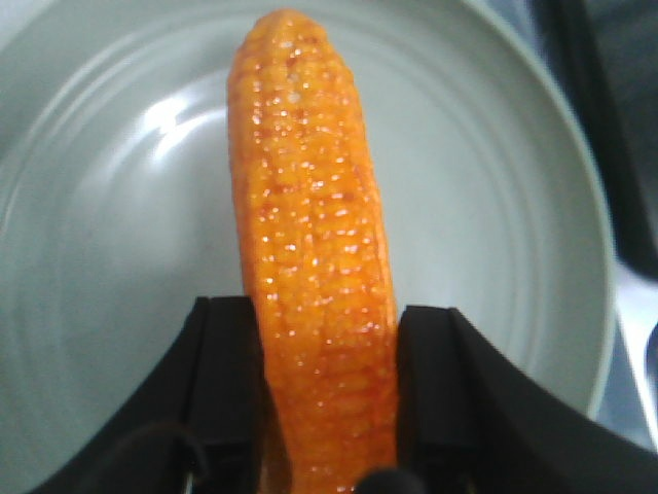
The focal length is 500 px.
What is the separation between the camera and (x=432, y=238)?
0.560ft

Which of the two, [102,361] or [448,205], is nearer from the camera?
[102,361]

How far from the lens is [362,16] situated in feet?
0.564

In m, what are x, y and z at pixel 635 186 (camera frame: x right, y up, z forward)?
(0.090, 0.011, 0.149)

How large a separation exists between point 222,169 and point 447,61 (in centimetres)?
8.4

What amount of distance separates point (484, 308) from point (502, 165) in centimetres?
4.8

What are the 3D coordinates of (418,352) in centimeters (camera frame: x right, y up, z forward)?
(1.7, -2.5, 9.8)

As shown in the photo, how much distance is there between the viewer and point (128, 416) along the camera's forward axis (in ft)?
0.255

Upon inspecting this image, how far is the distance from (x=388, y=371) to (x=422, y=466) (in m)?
0.026

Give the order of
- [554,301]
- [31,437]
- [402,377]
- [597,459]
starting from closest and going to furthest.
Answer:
[597,459]
[402,377]
[31,437]
[554,301]

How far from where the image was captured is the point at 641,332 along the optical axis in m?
0.158

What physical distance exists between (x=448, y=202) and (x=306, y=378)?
92mm

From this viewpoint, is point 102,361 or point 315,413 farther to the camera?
point 102,361

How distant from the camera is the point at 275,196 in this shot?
110 millimetres

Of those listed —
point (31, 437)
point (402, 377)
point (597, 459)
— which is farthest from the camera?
point (31, 437)

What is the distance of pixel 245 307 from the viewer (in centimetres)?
10.7

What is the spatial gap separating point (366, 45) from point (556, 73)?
0.064 m

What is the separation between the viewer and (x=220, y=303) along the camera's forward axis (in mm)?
108

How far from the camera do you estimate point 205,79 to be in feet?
0.545

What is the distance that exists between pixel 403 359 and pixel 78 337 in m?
0.101

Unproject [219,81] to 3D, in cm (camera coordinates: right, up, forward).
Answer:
(-3.6, 4.7, 16.7)

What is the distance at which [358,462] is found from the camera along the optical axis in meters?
0.104

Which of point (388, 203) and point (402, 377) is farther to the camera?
point (388, 203)
